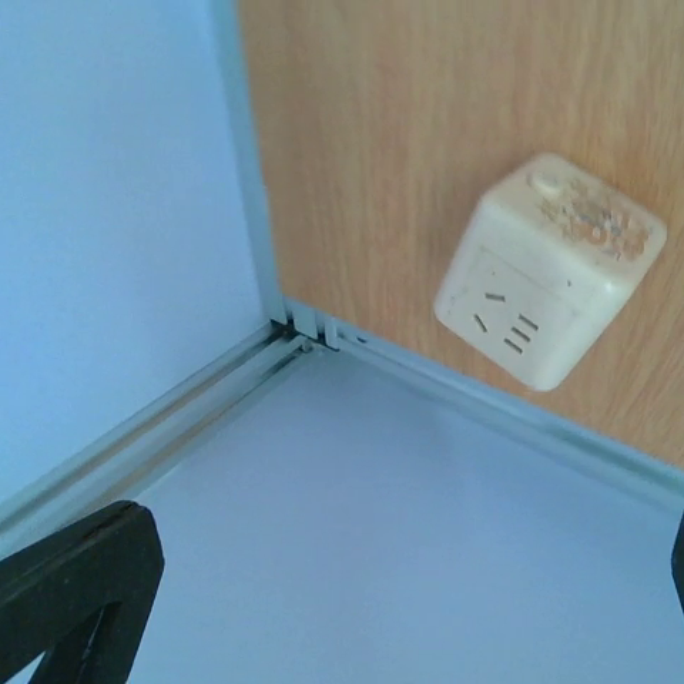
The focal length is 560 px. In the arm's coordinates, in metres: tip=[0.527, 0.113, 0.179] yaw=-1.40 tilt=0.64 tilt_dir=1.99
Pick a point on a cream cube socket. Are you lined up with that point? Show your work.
Cream cube socket: at (550, 268)
Going straight down, the gripper lands at: (636, 281)
Error right in the image: about -0.023 m
Error up in the image: about 0.001 m
Image right, in the arm's axes = (cos(yaw), sin(yaw)) = (cos(-1.40), sin(-1.40)) = (0.170, -0.985)
Image up, in the arm's axes = (-sin(yaw), cos(yaw)) = (0.985, 0.170)
Move = error right * image right + error up * image up = -0.023 * (0.170, -0.985) + 0.001 * (0.985, 0.170) = (-0.003, 0.023) m
New position = tip + move = (0.527, 0.113) + (-0.003, 0.023) = (0.524, 0.136) m
Distance to move = sqrt((-0.003)^2 + 0.023^2) = 0.023 m
Lined up (within 0.02 m)? 0.023 >= 0.02, so no
